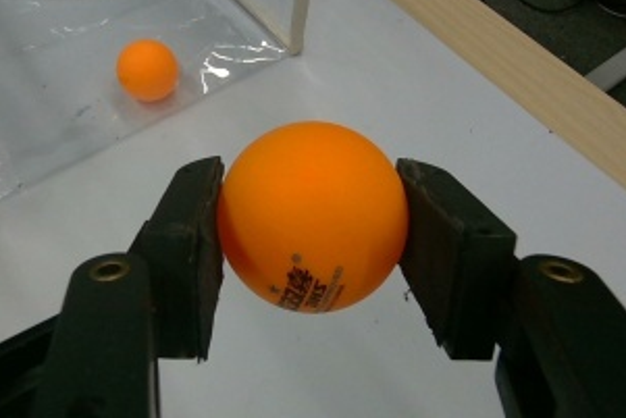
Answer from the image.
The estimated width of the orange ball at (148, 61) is 38 millimetres.
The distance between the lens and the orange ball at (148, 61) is 289 millimetres.
